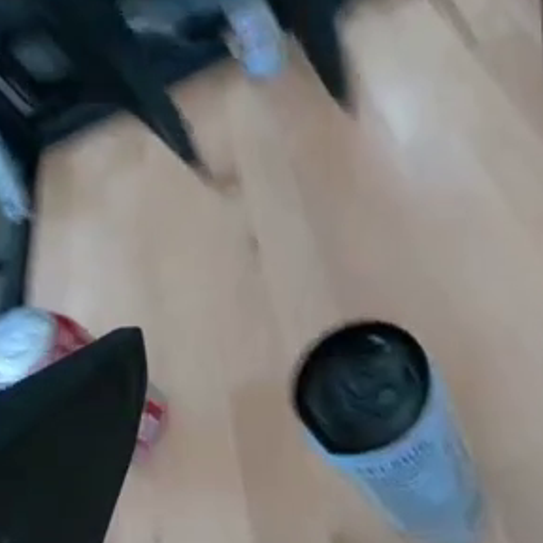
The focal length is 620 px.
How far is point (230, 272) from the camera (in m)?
0.506
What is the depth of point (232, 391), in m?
0.438
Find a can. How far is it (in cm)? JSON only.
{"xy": [368, 393], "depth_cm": 22.8}
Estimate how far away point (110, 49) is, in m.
0.241
